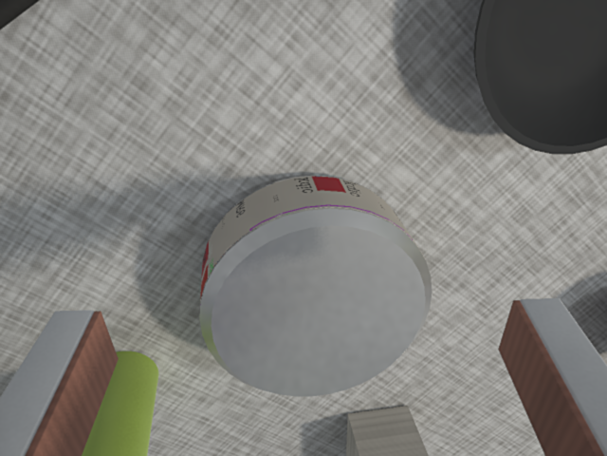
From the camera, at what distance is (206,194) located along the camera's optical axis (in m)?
0.18

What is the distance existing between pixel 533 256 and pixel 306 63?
0.14m

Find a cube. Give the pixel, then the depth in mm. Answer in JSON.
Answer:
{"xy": [383, 433], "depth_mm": 239}

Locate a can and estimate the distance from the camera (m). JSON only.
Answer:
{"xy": [311, 287], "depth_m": 0.164}

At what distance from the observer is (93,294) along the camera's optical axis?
0.19 metres

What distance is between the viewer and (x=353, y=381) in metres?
0.19

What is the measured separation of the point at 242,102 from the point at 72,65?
54 mm

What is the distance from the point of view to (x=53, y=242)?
17.9cm

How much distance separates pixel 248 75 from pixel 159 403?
0.517 ft

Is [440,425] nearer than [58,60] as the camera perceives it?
No

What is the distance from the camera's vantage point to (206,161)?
0.567 ft

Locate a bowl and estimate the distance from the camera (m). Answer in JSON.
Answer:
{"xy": [544, 71], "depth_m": 0.171}

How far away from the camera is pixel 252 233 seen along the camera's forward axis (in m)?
0.15

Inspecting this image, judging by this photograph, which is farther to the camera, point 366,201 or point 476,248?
point 476,248

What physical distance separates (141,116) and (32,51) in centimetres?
3.6

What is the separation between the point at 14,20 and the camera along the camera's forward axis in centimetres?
14.3

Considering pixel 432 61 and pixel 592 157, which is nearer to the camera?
pixel 432 61

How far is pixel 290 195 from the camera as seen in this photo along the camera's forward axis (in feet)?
0.54

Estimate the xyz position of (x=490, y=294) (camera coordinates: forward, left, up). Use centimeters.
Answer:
(22.5, -8.8, -3.1)

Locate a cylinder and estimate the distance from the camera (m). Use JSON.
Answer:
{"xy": [125, 408], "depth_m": 0.184}

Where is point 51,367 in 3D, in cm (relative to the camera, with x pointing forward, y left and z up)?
(9.4, 4.9, -2.7)
